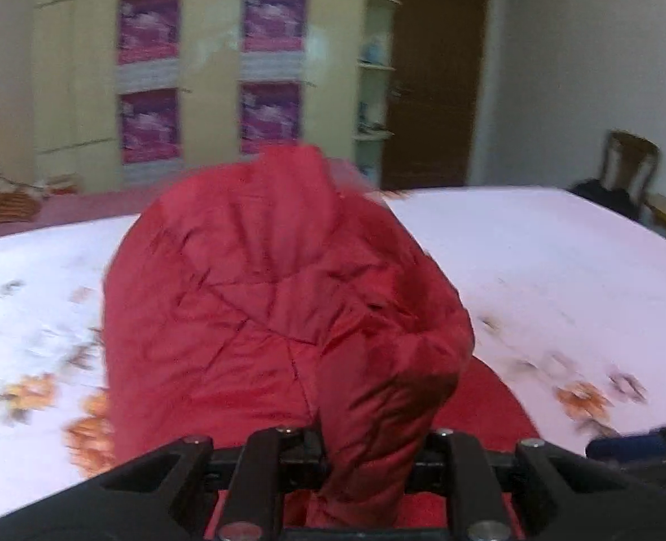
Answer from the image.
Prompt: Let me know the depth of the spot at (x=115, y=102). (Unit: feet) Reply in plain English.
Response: It's 6.9ft away.

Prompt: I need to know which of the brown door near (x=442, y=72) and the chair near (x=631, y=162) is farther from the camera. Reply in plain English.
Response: The brown door is further.

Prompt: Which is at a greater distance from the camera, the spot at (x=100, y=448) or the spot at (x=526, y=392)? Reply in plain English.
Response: The spot at (x=526, y=392) is the more distant one.

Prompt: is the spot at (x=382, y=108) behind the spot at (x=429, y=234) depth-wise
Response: yes

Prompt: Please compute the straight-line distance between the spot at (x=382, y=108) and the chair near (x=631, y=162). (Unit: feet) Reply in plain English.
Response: ~5.8ft

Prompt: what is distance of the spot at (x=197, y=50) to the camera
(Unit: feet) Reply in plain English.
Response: 6.9ft.

